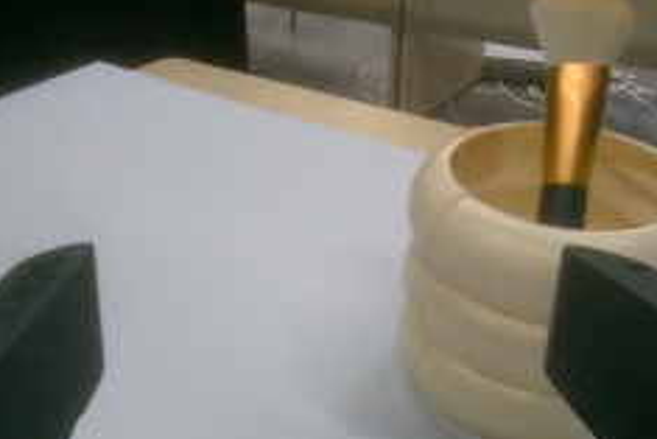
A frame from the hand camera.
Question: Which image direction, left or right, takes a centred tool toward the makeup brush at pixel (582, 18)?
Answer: right

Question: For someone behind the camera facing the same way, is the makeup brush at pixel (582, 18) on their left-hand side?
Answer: no

